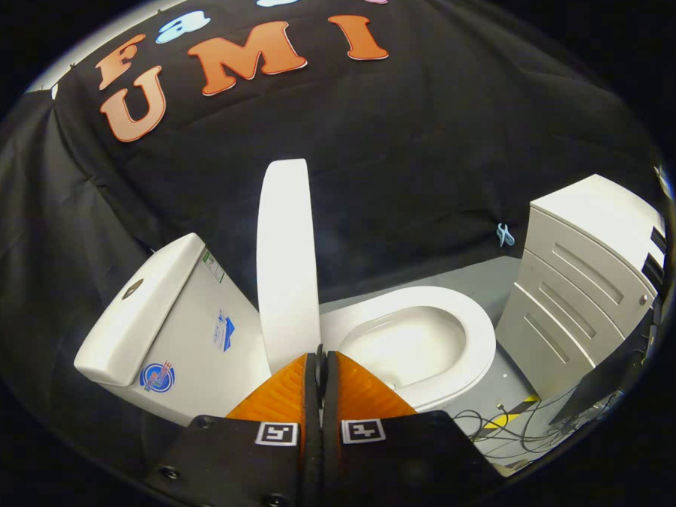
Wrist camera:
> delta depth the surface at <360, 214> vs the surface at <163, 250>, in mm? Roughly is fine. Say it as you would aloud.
five hundred ninety-nine millimetres
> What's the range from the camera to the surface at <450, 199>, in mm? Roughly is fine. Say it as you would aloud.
one thousand twenty-three millimetres
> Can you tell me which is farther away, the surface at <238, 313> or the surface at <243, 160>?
the surface at <243, 160>
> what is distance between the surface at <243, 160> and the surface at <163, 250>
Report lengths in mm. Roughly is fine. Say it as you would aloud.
five hundred thirty-seven millimetres
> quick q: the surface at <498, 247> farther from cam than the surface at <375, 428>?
yes
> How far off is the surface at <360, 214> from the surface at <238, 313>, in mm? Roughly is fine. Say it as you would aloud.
seven hundred eleven millimetres
